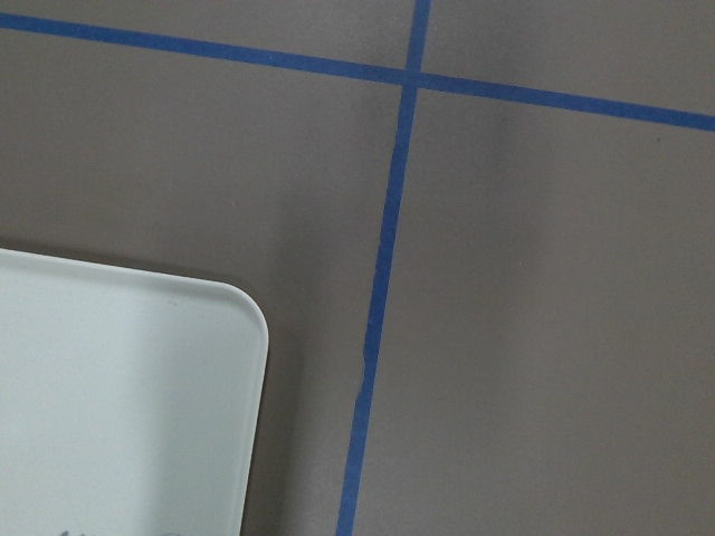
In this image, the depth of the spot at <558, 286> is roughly 33.5 cm.
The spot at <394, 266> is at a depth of 33.6 cm.
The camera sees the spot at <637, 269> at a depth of 33.5 cm.
